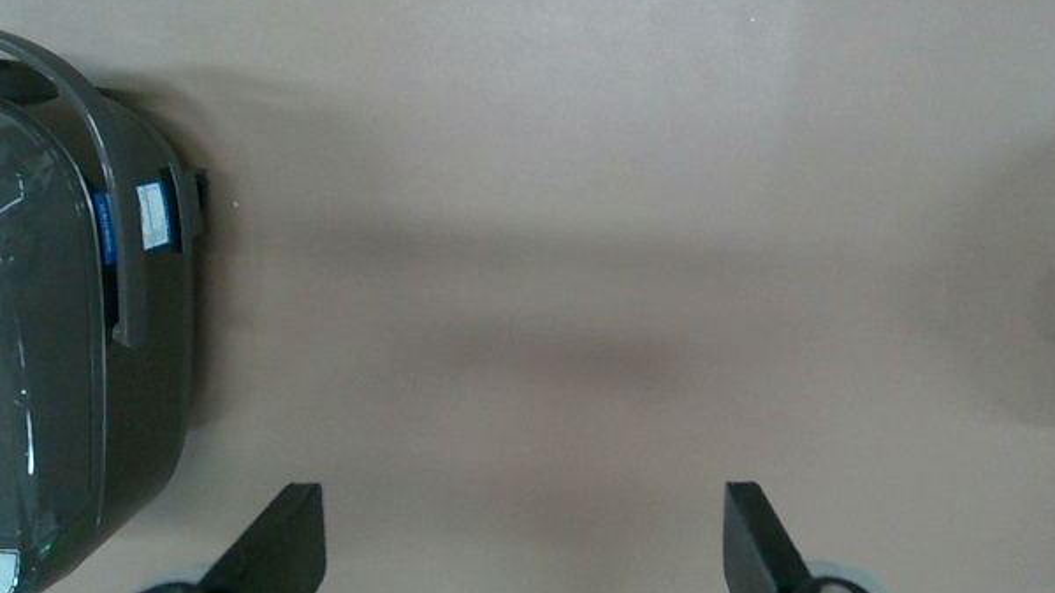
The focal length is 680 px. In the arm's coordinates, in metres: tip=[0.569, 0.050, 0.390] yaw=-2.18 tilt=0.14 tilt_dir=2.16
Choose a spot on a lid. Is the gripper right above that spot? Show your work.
Lid: pixel (53, 319)
Going straight down, the gripper lands at: (579, 211)
Gap right in the image ≈ -0.320 m
Gap up in the image ≈ -0.036 m
Image right, in the arm's axes = (cos(yaw), sin(yaw)) = (cos(-2.18), sin(-2.18)) = (-0.572, -0.820)
Image up, in the arm's axes = (-sin(yaw), cos(yaw)) = (0.820, -0.572)
Move = gap right × image right + gap up × image up = -0.320 × (-0.572, -0.820) + (-0.036) × (0.820, -0.572) = (0.154, 0.283) m
Target = tip + move = (0.569, 0.050) + (0.154, 0.283) = (0.723, 0.333) m
Distance to move = √(0.154² + 0.283²) = 0.322 m
Lined up (within 0.02 m)? 0.322 ≥ 0.02, so no
